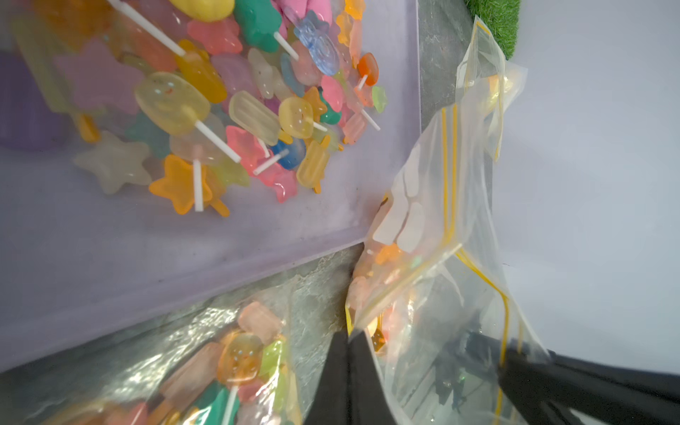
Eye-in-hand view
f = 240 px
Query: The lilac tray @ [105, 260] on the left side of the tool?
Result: Yep.
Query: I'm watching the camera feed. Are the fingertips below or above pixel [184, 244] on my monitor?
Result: Below.
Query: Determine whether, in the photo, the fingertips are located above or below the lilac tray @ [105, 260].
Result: Below.
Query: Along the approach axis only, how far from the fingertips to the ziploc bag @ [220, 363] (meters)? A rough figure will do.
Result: 0.01
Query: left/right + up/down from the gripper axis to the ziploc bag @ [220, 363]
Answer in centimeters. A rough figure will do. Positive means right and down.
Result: (-6, 3)
